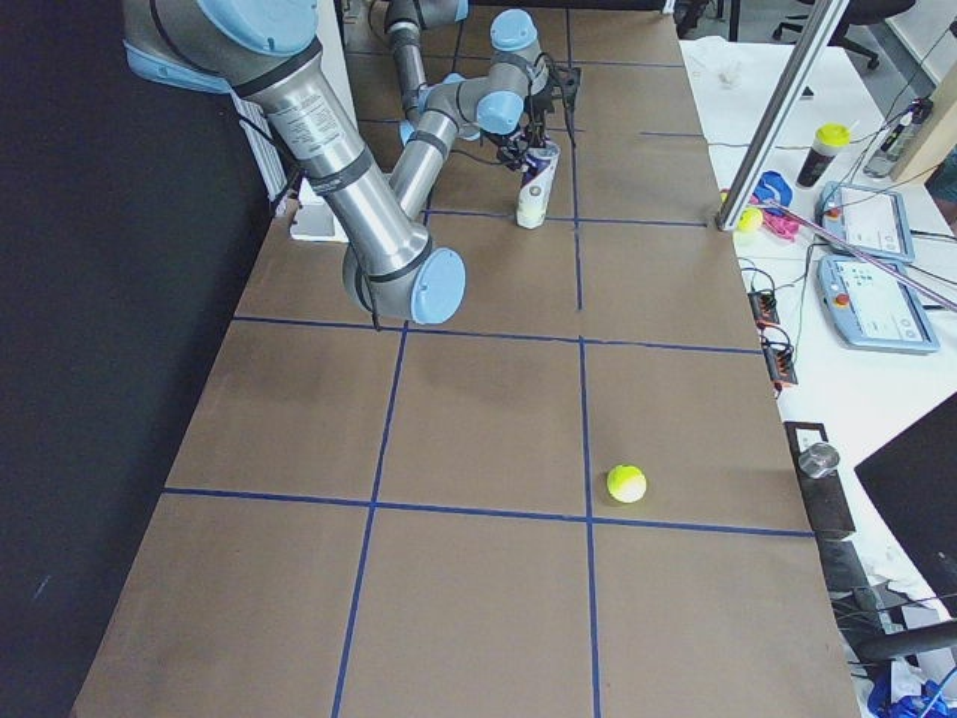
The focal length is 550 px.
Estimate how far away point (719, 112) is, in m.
1.935
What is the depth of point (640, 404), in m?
1.146
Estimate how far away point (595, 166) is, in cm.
159.4
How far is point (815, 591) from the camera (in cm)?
93.7
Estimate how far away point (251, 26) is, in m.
0.547
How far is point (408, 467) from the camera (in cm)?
106.3
